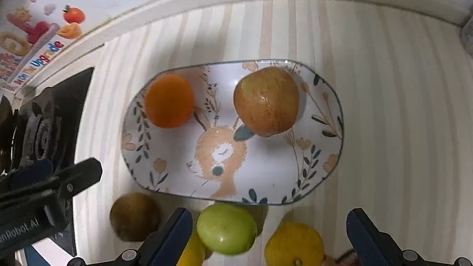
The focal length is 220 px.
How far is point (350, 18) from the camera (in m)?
0.256
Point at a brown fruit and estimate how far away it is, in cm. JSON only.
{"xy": [265, 96], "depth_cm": 18.4}
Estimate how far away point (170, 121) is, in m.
0.226
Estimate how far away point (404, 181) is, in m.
0.216
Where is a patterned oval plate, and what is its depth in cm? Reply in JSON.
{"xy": [210, 158], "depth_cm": 24.5}
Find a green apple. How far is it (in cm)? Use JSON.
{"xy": [226, 227], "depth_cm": 18.7}
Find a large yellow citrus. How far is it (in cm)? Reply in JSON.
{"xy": [294, 252], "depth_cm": 17.2}
